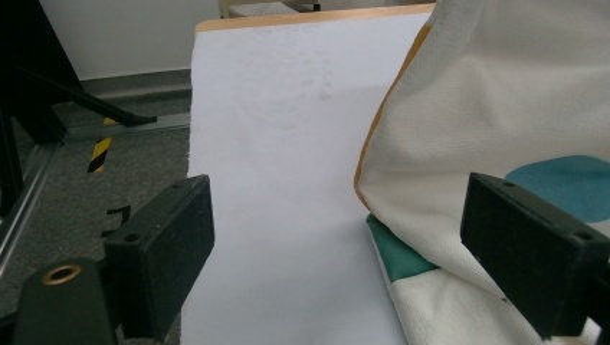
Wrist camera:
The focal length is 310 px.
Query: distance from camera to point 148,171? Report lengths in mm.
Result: That's 1044 mm.
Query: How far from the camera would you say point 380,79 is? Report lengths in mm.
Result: Approximately 310 mm.
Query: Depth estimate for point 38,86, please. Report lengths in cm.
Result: It's about 101.9 cm away.
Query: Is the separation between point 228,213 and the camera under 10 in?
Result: yes
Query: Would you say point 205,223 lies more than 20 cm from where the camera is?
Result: no
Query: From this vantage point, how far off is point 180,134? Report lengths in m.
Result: Looks like 1.178 m.
